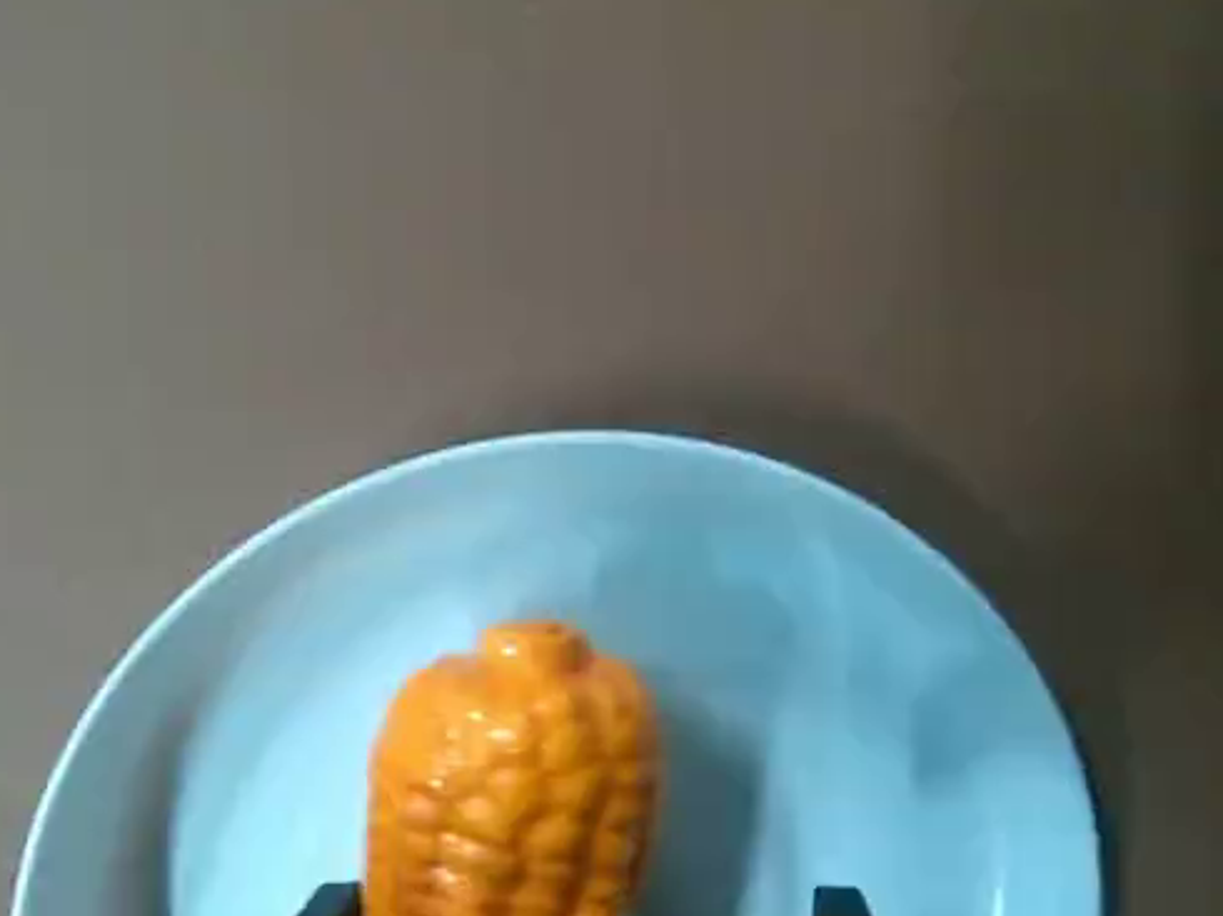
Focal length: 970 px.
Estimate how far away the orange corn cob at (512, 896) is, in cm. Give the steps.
True span: about 3.9 cm
Edges: (365, 888), (632, 904)
Span in the image = sqrt((632 - 365)^2 + (904 - 888)^2) = 267 px
Distance = focal length * true span / span in the image = 970 * 3.9 / 267 = 14.2 cm
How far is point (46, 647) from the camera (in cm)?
16.1
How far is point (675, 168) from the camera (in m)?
0.165
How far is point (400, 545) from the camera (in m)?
0.159
